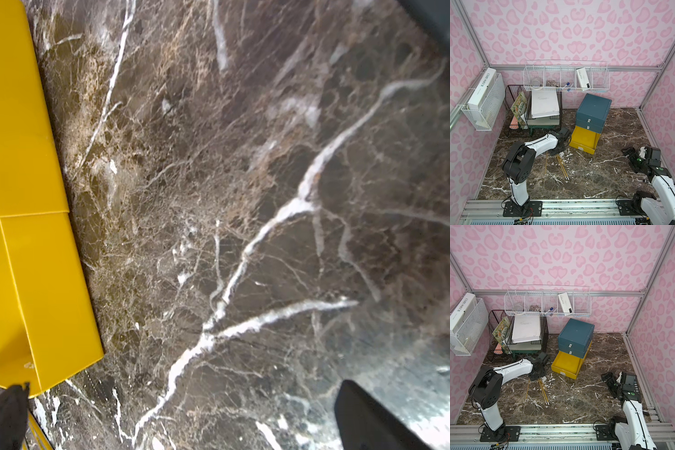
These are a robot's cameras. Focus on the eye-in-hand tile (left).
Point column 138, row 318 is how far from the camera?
Close to 23.2 centimeters.
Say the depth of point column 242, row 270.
It's roughly 17.5 centimeters from the lens.
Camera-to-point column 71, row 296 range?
I'd say 25.1 centimeters.
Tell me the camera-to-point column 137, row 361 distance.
24.0 centimeters.
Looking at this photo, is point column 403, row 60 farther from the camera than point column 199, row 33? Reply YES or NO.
NO
